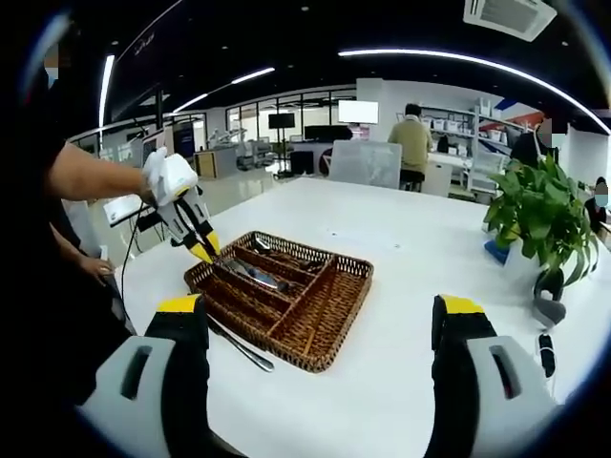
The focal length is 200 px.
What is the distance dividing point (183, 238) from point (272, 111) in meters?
6.414

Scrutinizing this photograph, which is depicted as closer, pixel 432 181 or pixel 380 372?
pixel 380 372

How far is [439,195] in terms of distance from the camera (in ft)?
8.267

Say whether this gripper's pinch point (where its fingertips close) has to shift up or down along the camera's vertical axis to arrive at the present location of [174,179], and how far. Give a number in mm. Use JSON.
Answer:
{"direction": "up", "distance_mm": 100}

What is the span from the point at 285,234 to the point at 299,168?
4.310m

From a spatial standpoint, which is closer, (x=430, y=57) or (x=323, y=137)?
(x=430, y=57)

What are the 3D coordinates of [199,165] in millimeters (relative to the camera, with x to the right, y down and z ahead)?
(-3235, -1293, 4809)

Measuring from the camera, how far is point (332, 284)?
1.376ft

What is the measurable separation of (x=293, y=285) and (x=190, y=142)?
21.850 feet

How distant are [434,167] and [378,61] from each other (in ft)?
10.559

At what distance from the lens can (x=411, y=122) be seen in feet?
6.446

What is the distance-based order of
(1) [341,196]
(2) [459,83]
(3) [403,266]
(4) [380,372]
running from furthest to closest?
(2) [459,83] > (1) [341,196] > (3) [403,266] > (4) [380,372]

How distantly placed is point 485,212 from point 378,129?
493.6 cm

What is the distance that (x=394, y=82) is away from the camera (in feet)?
14.192

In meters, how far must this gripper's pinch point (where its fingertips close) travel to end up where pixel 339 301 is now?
0.278

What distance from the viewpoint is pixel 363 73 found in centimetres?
450.1

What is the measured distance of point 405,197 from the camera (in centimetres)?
96.6

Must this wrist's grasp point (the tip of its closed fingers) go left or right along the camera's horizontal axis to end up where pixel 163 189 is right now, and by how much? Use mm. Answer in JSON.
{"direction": "left", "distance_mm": 221}

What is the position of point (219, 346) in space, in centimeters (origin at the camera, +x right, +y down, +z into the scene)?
(-17.1, 23.7, 26.7)

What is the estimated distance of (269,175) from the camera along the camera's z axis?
15.969 ft

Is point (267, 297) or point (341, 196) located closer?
point (267, 297)

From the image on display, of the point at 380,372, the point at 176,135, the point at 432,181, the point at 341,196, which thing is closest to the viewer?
the point at 380,372

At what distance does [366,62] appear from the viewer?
378.1cm

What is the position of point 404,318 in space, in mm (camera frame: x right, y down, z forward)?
(169, 204, 324)

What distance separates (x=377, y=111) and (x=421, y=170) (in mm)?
1341

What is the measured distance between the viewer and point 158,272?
429mm

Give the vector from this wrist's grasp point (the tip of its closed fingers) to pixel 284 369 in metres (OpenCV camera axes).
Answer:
(-0.062, 0.191, 0.114)
